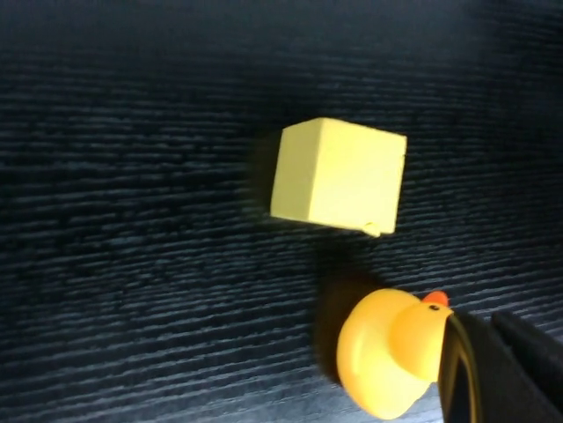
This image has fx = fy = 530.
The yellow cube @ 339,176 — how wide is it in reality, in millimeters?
51mm
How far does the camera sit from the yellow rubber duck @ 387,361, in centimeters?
20.5cm
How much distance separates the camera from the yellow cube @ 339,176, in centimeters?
18.6cm
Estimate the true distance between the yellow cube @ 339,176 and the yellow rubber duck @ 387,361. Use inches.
3.0in
